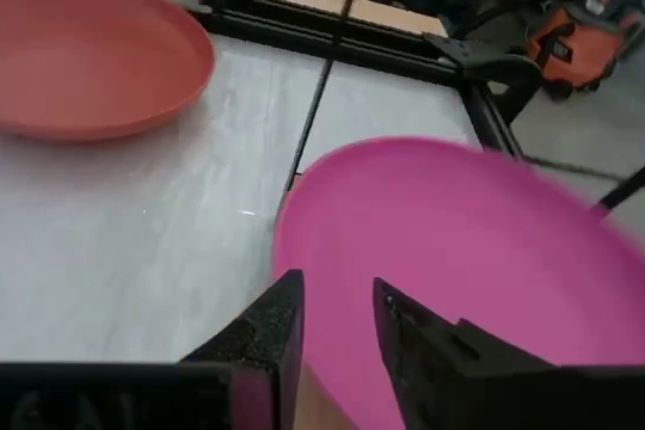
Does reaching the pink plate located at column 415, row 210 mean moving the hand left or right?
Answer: right
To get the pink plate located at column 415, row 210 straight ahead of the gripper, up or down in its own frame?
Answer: down
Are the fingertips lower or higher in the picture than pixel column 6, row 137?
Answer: lower
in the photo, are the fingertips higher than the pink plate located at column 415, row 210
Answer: no
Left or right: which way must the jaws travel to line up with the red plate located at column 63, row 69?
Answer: left
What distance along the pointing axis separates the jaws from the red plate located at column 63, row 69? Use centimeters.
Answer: 23.4 cm
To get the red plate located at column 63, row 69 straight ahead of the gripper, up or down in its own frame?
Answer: up
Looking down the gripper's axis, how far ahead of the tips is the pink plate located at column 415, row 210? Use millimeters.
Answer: 156 mm
